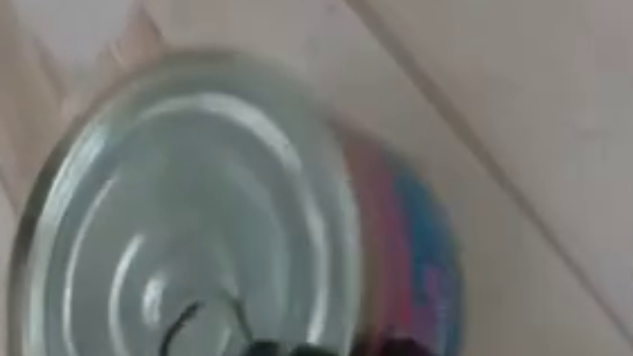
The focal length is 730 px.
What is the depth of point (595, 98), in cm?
12.7
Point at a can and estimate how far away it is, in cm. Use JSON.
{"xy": [233, 226], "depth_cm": 12.0}
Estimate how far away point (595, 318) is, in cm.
12.2
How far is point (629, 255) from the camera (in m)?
0.12
